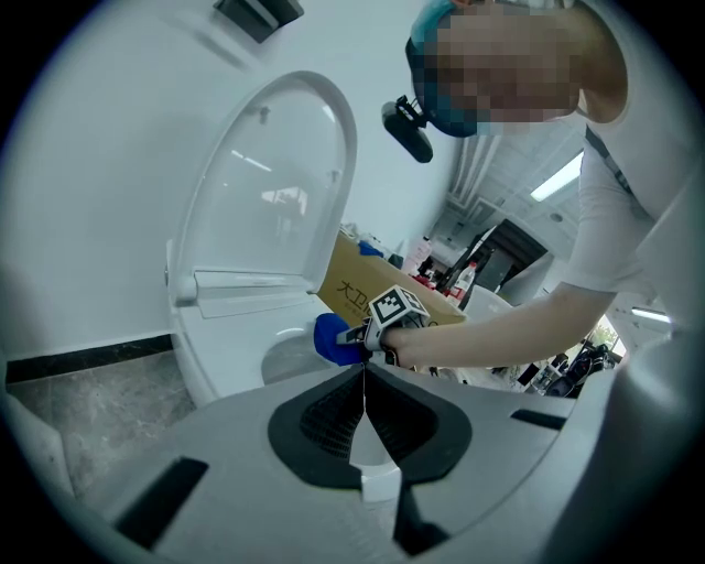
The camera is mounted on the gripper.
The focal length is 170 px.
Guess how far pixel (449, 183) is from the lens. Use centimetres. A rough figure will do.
252
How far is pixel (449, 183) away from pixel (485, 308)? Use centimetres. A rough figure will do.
249
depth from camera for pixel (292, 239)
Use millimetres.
417
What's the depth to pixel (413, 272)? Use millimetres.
1090
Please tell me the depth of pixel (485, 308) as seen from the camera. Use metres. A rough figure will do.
1.21
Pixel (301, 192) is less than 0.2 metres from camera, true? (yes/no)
no
